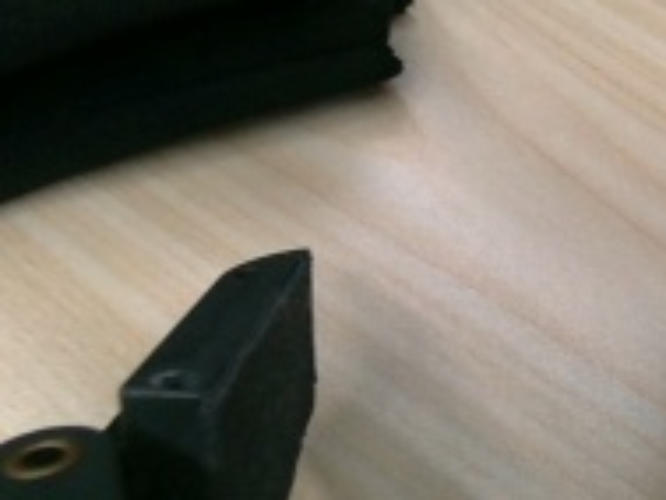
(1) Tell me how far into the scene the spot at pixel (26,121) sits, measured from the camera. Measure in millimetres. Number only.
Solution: 138
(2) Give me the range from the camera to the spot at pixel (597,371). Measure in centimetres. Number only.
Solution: 11.1
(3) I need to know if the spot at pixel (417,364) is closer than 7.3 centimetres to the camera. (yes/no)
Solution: No.
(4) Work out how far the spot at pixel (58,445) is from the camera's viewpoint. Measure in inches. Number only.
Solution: 2.6
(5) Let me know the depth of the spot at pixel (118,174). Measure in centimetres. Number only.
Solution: 13.6
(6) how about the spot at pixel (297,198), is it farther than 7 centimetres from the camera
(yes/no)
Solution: Yes.
